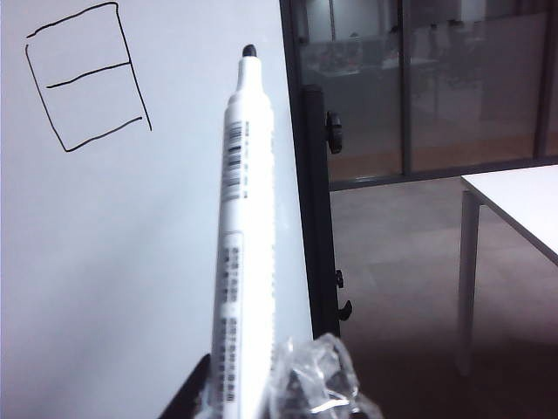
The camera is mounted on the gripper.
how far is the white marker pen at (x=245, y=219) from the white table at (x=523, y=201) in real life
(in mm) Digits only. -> 1098
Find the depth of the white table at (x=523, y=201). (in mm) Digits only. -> 1010
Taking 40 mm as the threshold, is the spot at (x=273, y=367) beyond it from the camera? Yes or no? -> Yes
